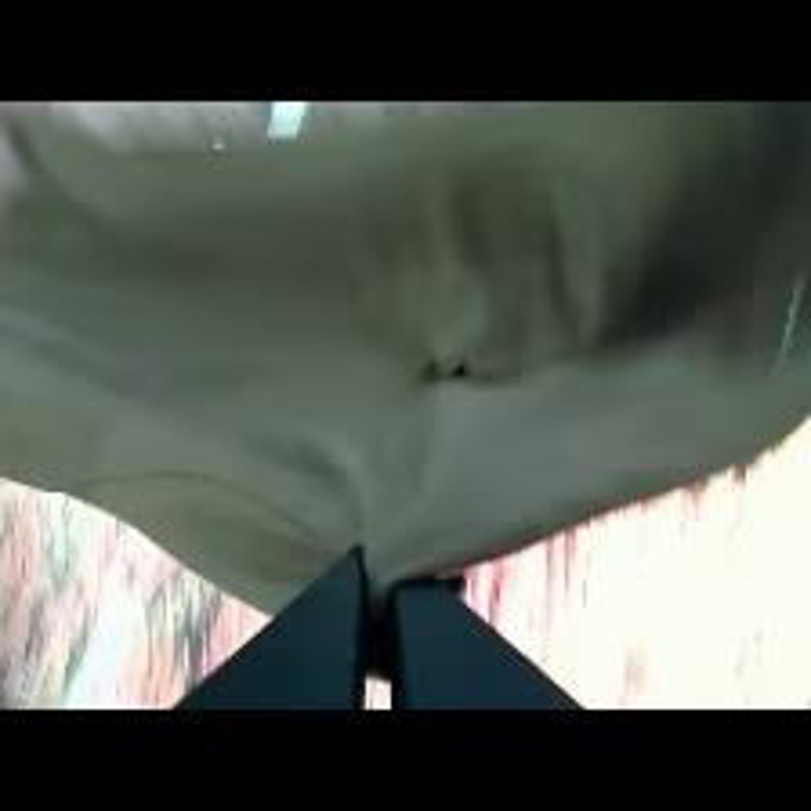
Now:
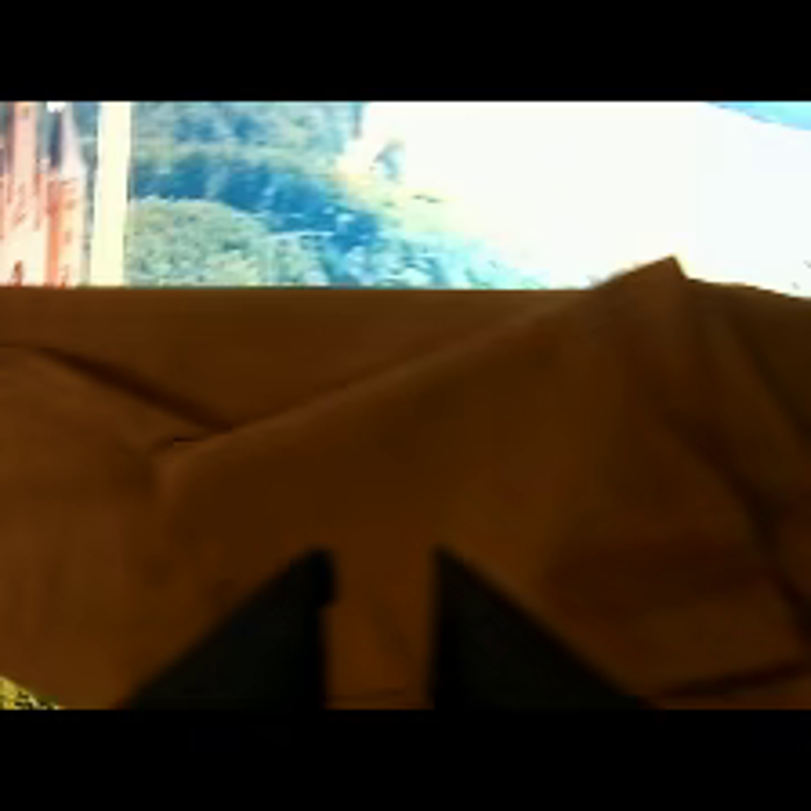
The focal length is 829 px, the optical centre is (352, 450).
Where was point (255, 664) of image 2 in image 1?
on the gripper
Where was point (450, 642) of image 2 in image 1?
on the gripper
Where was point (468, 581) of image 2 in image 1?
on the gripper
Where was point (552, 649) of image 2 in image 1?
on the gripper
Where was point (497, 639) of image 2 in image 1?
on the gripper
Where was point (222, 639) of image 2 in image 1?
on the gripper
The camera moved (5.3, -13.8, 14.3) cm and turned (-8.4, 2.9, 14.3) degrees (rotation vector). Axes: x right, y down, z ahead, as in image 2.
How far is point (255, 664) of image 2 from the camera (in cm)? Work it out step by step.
Match in image 1: it moves with the camera, so can't triangulate
Depth by eye ≈ 11.4 cm
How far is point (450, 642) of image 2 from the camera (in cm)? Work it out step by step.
Match in image 1: it moves with the camera, so can't triangulate
Depth by eye ≈ 13.5 cm
